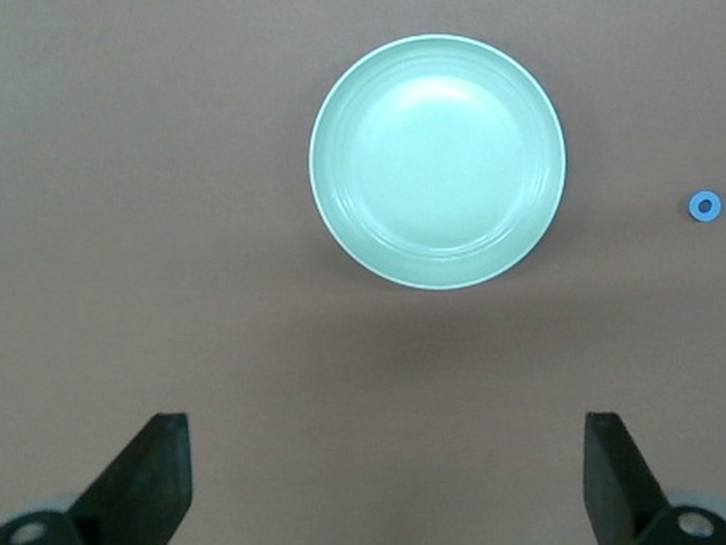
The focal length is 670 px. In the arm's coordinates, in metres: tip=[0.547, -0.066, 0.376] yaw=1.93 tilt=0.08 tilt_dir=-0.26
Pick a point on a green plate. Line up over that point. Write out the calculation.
Green plate: at (438, 162)
Going straight down, the gripper lands at: (440, 180)
Offset right in the image: about -0.001 m
Offset up in the image: about 0.013 m
Image right, in the arm's axes = (cos(yaw), sin(yaw)) = (cos(1.93), sin(1.93)) = (-0.352, 0.936)
Image up, in the arm's axes = (-sin(yaw), cos(yaw)) = (-0.936, -0.352)
Move = offset right * image right + offset up * image up = -0.001 * (-0.352, 0.936) + 0.013 * (-0.936, -0.352) = (-0.012, -0.006) m
New position = tip + move = (0.547, -0.066) + (-0.012, -0.006) = (0.535, -0.072) m
Length of the move = sqrt((-0.012)^2 + (-0.006)^2) = 0.013 m
Lined up before the move (within 0.02 m)? 0.013 < 0.02, so yes
